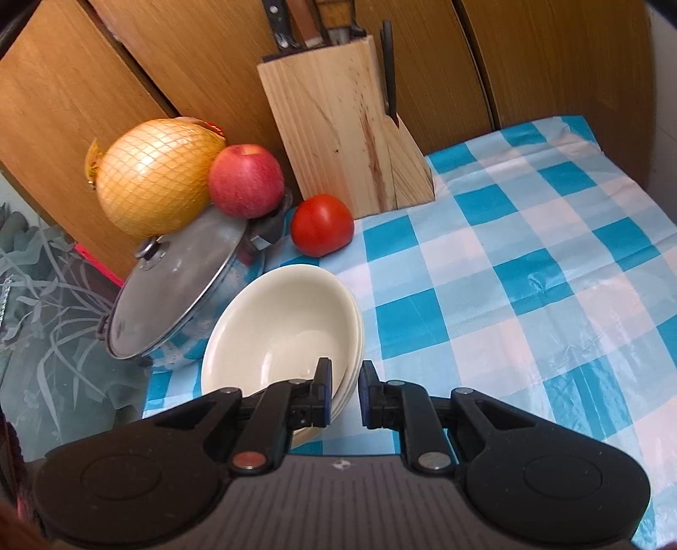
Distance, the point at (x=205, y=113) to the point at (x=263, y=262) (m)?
0.21 metres
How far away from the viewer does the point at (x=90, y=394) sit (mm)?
Looks like 550 millimetres.
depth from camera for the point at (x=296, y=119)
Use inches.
11 inches or so.
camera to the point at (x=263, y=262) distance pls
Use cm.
The camera is 35 centimetres from the point at (x=263, y=262).
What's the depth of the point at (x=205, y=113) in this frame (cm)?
33 centimetres from the camera.
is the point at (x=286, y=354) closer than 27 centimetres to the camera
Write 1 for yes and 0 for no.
1
